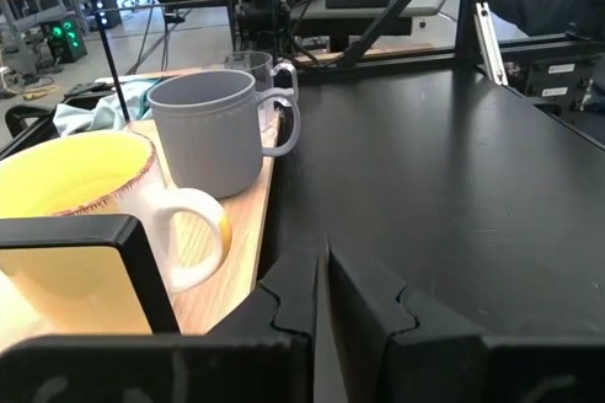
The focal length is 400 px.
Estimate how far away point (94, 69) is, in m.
3.84
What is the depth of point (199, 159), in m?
0.32
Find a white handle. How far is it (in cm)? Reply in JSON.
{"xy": [186, 199], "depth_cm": 20.2}
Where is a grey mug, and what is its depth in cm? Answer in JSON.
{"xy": [188, 108], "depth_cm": 29.4}
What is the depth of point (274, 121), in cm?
48.4
